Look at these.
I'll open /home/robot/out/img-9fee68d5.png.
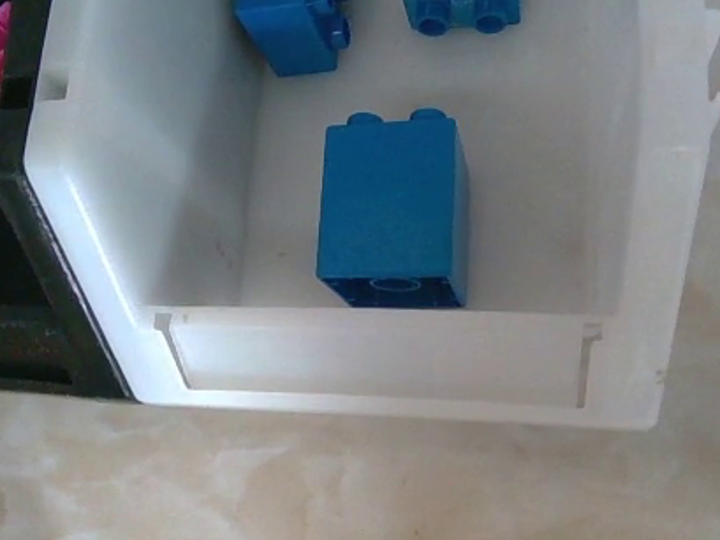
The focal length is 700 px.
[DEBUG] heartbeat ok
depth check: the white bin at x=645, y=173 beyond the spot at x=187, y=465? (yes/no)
No.
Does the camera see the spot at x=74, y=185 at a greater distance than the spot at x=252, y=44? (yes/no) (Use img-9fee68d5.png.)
No.
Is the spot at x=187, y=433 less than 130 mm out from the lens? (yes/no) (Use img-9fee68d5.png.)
No.
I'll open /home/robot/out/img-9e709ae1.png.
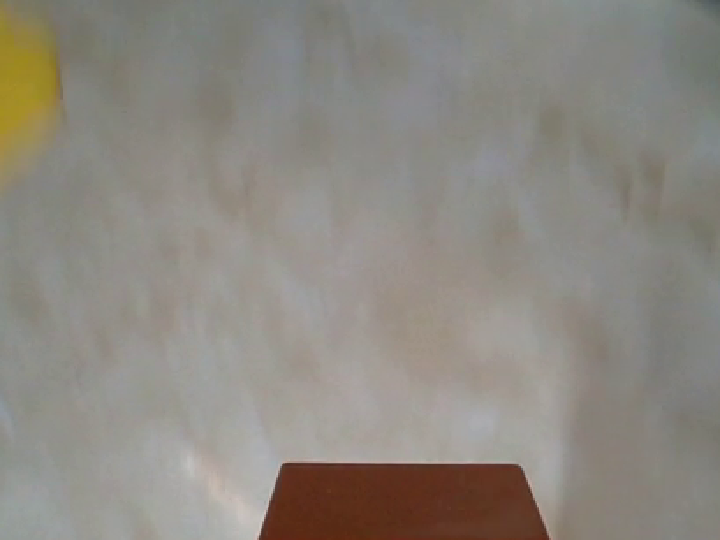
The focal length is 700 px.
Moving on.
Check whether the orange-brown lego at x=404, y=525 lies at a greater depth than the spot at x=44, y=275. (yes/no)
No.
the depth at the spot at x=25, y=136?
118 mm.
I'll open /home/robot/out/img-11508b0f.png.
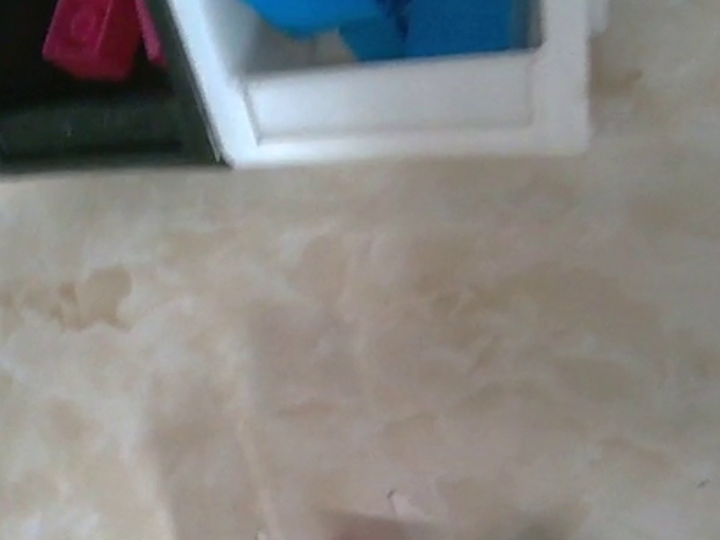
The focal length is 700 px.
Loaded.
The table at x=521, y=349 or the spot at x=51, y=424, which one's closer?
The table at x=521, y=349.
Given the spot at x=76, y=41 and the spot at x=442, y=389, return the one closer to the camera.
The spot at x=442, y=389.
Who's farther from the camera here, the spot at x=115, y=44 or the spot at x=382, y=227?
The spot at x=115, y=44.
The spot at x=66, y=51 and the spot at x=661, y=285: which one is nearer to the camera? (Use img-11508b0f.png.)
The spot at x=661, y=285.
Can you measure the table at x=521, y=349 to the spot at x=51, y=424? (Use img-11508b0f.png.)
195 mm.
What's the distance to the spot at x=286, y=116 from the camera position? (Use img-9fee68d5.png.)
216 mm.
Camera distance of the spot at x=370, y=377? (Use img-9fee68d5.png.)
153 mm.
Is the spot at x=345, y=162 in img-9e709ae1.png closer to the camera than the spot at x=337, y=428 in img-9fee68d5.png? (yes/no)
No.
